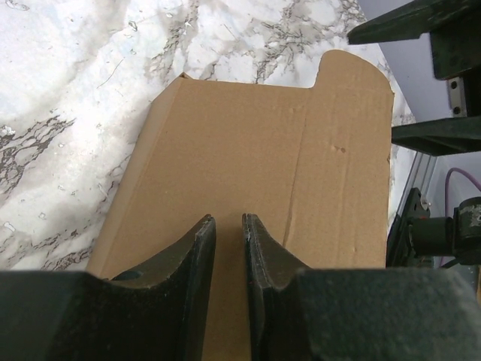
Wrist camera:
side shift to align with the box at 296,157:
Right by 1.5 in
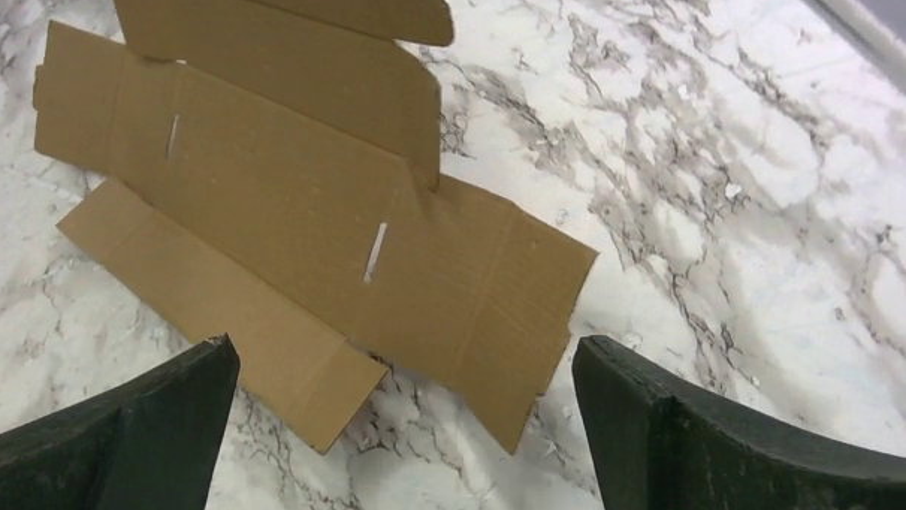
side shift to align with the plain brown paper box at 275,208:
Left by 2.8 in
